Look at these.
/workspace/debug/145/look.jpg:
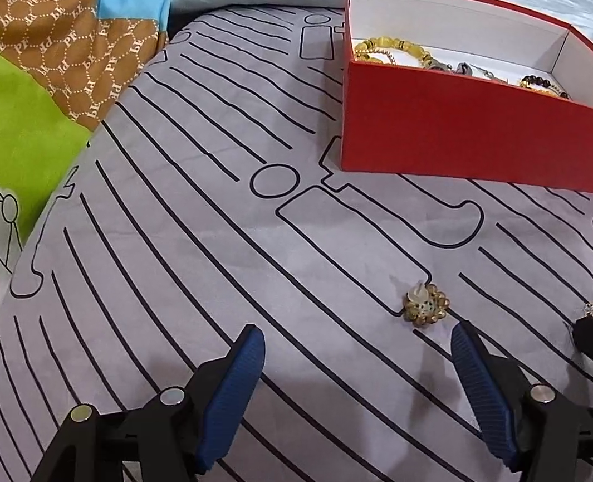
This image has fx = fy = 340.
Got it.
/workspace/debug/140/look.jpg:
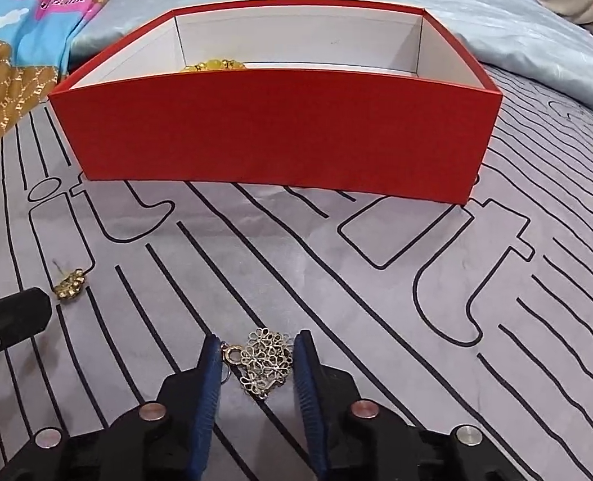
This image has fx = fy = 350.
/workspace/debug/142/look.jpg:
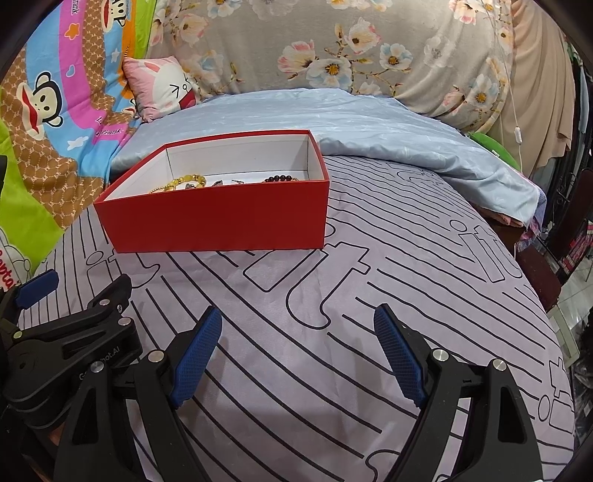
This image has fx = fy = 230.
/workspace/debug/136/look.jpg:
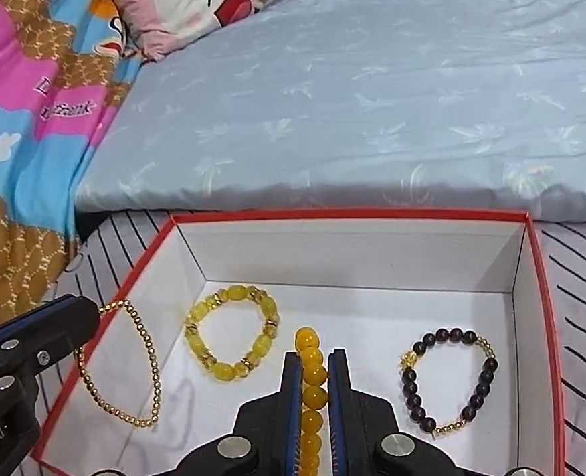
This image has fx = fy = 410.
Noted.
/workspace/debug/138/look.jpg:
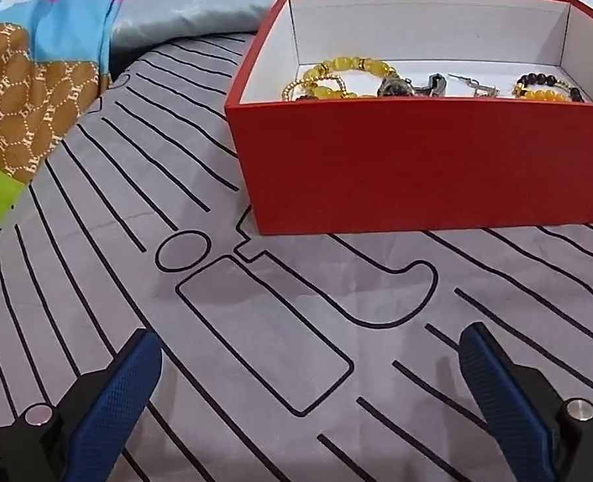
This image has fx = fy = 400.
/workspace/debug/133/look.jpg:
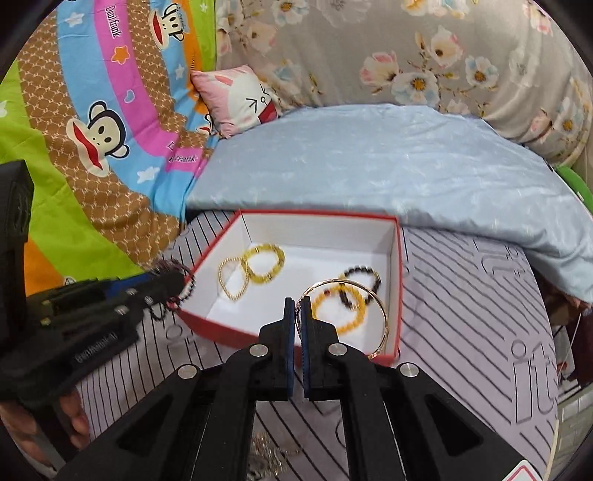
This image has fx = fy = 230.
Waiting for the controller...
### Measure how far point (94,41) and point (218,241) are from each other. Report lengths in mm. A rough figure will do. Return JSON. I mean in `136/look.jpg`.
{"result_mm": 624}

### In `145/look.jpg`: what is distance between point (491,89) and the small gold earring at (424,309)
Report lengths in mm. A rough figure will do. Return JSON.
{"result_mm": 102}

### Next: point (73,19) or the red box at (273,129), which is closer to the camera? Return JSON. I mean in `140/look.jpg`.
{"result": "red box at (273,129)"}

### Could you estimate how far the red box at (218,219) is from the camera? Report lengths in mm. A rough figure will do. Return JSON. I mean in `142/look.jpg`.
{"result_mm": 179}

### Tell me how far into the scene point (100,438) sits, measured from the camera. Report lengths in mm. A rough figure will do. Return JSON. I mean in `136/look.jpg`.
{"result_mm": 201}

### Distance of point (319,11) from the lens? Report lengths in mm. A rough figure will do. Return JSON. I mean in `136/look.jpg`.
{"result_mm": 778}

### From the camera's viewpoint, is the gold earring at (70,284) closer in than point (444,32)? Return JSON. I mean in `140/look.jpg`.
{"result": true}

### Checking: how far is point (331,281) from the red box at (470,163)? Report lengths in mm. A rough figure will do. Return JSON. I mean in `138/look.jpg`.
{"result_mm": 71}

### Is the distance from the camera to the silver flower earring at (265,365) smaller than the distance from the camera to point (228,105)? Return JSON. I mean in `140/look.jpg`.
{"result": true}

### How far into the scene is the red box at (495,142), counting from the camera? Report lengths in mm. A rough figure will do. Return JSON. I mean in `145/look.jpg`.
{"result_mm": 148}

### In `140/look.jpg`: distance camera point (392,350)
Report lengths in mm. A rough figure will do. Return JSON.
{"result_mm": 125}

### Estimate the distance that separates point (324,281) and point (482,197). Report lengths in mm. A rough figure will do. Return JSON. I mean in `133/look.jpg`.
{"result_mm": 359}

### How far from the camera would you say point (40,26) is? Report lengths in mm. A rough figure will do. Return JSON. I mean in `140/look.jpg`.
{"result_mm": 353}

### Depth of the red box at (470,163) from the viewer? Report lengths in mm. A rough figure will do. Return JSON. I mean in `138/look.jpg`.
{"result_mm": 138}

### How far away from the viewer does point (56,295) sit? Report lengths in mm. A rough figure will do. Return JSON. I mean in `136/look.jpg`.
{"result_mm": 353}

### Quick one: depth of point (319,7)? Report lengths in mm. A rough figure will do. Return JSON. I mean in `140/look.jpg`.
{"result_mm": 252}

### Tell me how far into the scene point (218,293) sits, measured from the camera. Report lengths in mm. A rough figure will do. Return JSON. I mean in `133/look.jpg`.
{"result_mm": 303}

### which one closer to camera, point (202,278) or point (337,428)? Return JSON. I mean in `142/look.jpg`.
{"result": "point (337,428)"}

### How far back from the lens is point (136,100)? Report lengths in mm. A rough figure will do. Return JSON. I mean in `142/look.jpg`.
{"result_mm": 615}

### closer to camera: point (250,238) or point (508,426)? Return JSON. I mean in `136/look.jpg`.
{"result": "point (508,426)"}

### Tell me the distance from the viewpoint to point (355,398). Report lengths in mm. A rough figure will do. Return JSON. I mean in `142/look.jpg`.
{"result_mm": 114}

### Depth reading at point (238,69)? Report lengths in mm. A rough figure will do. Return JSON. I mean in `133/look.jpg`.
{"result_mm": 802}

